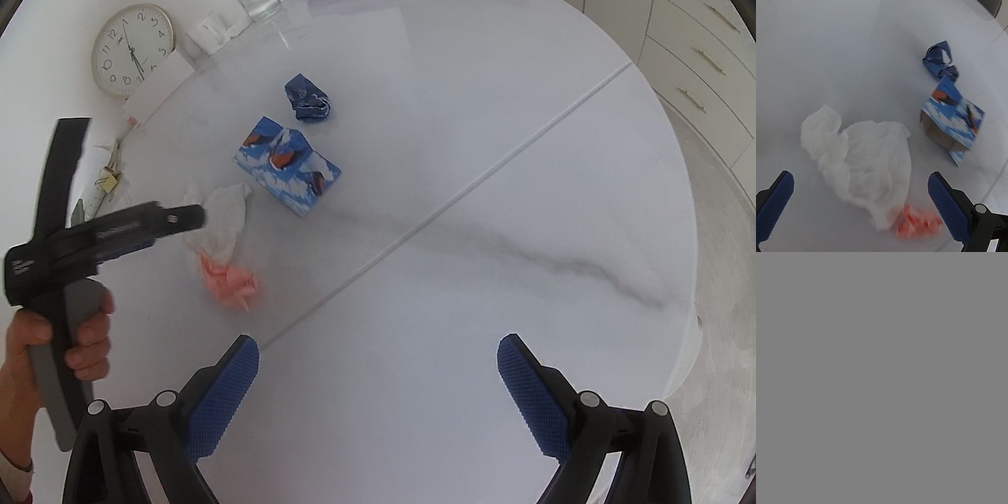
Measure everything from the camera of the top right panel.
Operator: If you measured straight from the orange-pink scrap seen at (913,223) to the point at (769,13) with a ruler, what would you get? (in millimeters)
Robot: 345 millimeters
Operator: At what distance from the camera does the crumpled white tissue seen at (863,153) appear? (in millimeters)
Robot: 154 millimeters
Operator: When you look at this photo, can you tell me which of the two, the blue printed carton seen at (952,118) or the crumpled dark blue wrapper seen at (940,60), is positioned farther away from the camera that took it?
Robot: the crumpled dark blue wrapper
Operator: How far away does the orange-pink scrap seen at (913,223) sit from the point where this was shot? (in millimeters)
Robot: 121 millimeters
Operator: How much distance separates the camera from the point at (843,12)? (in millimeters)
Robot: 205 millimeters
